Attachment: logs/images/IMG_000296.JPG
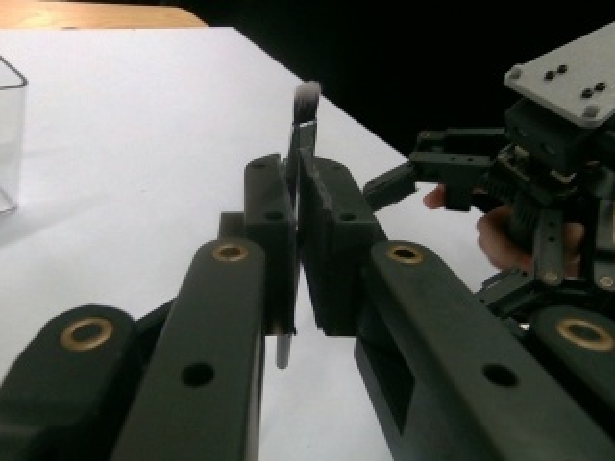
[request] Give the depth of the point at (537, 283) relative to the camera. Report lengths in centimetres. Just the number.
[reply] 21.9
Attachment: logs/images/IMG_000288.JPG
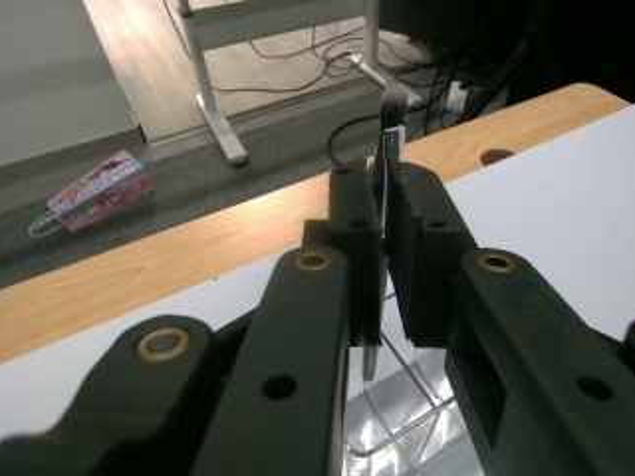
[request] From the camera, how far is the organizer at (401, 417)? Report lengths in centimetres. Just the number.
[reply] 27.7
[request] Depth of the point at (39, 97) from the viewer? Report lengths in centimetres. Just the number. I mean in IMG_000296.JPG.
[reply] 31.8
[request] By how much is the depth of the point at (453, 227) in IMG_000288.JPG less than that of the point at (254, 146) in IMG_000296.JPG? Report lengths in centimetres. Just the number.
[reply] 33.5
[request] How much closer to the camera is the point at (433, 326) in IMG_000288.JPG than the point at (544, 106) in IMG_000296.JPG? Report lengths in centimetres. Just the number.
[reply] 13.3
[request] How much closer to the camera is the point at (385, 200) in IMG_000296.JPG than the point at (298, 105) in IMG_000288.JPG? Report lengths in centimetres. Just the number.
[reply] 153.5
